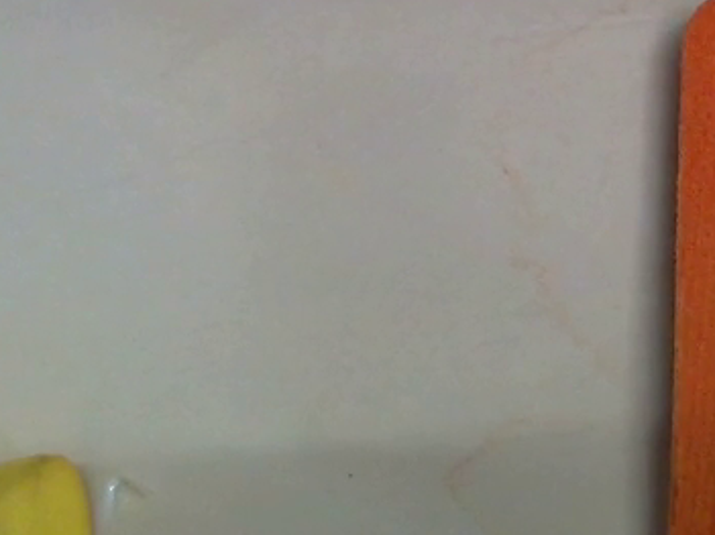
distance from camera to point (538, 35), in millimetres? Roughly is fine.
96 mm.
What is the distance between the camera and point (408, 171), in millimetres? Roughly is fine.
98 mm.
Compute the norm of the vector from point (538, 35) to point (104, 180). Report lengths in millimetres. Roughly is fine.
55 mm.
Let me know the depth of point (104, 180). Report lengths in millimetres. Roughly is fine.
97 mm.
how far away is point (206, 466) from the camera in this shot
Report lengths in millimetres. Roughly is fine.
102 mm.
